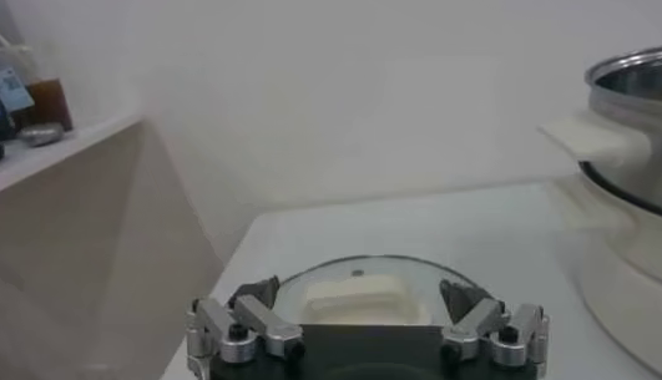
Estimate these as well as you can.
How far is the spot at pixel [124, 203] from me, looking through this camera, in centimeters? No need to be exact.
77 centimeters
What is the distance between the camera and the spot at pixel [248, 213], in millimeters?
737 millimeters
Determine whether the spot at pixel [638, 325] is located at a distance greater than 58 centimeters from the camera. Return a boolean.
false
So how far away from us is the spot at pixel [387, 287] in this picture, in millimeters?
386 millimeters
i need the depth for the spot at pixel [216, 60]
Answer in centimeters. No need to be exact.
65 centimeters
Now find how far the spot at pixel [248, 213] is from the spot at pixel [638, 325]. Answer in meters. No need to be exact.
0.58 meters
